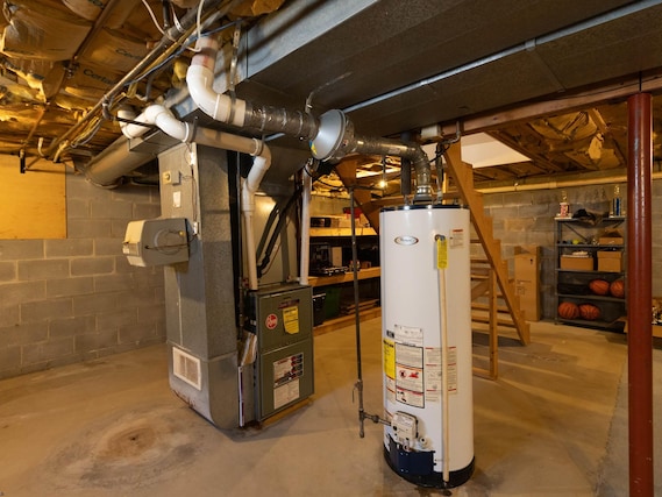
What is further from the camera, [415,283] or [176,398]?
[176,398]

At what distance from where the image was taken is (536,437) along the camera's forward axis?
2.22 m

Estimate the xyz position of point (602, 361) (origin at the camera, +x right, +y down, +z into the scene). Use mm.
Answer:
(2669, 1113, 3473)

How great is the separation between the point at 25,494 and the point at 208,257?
1.50m

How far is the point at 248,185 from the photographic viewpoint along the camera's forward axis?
228 centimetres

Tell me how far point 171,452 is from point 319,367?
161cm

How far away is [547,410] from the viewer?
2559mm

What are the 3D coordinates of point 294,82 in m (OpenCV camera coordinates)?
(-0.16, -0.75, 1.57)

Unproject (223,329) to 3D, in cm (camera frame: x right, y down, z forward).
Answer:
(-71, 54, 228)

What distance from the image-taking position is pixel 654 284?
4460 millimetres

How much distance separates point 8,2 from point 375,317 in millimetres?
4903

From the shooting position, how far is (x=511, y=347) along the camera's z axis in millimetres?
3933

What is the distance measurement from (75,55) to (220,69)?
2.31ft

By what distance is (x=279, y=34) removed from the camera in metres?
1.33

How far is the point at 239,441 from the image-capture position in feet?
7.17

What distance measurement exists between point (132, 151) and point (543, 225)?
5382mm

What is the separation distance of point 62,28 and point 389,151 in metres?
1.60

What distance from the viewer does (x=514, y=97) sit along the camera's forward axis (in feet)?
5.79

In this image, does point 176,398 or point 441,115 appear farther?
point 176,398

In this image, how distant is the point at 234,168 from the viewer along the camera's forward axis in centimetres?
244

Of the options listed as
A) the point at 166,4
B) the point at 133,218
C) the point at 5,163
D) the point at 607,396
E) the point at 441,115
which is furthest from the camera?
the point at 133,218

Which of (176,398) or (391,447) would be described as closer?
(391,447)

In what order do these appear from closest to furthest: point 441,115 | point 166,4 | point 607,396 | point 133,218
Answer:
1. point 166,4
2. point 441,115
3. point 607,396
4. point 133,218
